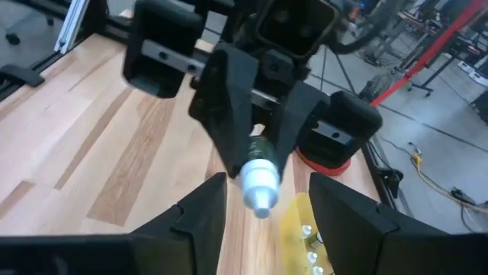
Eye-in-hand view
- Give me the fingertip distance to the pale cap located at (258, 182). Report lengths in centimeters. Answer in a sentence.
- The pale cap located at (258, 182) sits 1.0 centimeters from the gripper's fingertips.
